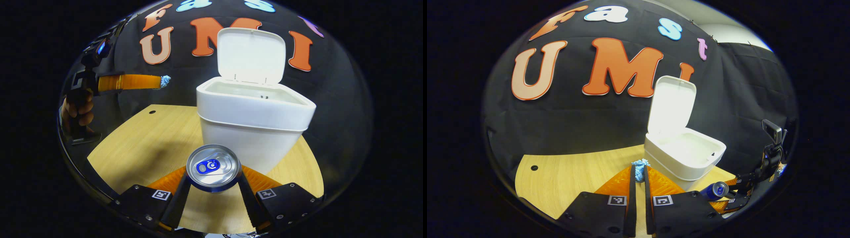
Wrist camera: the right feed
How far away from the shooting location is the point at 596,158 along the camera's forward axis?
1.733 ft

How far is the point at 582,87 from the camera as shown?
37.6 cm

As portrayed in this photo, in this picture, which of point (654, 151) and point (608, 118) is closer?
point (654, 151)

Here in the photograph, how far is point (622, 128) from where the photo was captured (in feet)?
1.89

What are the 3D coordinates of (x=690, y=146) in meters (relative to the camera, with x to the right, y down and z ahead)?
(0.213, 0.105, 0.372)

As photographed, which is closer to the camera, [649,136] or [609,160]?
[649,136]

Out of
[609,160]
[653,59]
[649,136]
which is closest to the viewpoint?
[649,136]

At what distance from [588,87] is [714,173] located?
850 millimetres

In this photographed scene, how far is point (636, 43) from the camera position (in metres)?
0.37

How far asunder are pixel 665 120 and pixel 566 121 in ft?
1.38

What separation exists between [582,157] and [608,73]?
51.3 centimetres

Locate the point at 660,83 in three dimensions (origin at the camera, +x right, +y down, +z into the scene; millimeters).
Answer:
(61, -117, 261)

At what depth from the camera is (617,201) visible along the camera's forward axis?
0.182 ft

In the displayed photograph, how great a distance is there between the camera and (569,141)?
45.7 cm

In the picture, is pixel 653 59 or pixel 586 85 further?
pixel 653 59

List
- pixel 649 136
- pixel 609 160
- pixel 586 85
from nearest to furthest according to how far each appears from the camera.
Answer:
1. pixel 649 136
2. pixel 586 85
3. pixel 609 160

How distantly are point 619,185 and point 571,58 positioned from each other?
0.48 meters

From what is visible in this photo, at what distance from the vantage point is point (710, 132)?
0.76m

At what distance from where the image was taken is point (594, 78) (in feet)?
1.26

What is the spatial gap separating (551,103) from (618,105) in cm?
32.4

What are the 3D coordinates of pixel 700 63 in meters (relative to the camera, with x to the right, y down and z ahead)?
(0.512, -0.544, 0.616)

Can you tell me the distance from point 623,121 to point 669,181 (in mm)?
487

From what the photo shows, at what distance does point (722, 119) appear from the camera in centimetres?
64.9
